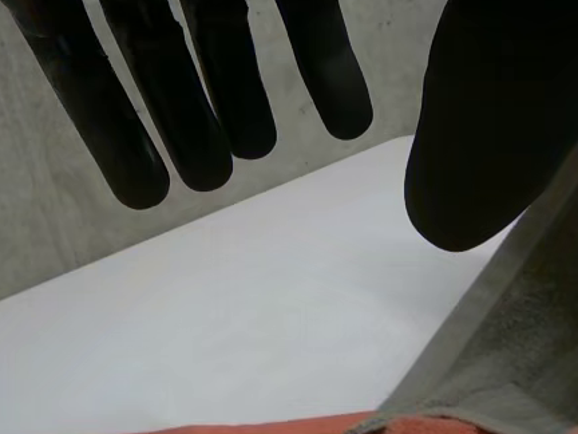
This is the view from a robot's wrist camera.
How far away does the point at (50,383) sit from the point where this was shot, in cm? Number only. 42.8
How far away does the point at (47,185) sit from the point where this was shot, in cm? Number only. 62.2
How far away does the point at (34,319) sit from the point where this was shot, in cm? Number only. 54.5
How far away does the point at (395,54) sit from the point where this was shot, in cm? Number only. 96.7
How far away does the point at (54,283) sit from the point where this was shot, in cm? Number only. 62.9
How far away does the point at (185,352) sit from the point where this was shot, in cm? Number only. 44.1
